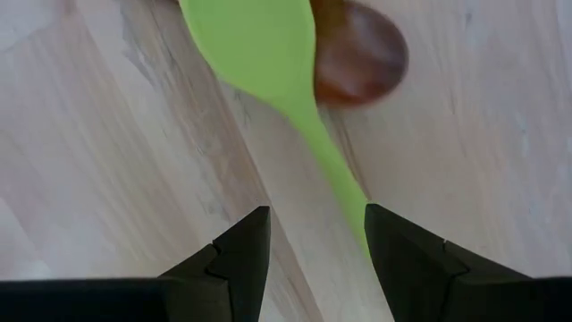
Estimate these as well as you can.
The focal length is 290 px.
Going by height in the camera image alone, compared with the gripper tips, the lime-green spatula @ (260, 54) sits higher.
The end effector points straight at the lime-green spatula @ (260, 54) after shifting 2.1 cm left and 5.7 cm up.
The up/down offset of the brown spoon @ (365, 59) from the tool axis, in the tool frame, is 5.5 cm up.
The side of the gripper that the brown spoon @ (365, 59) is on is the right.
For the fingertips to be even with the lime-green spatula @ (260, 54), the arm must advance 2.1 cm.
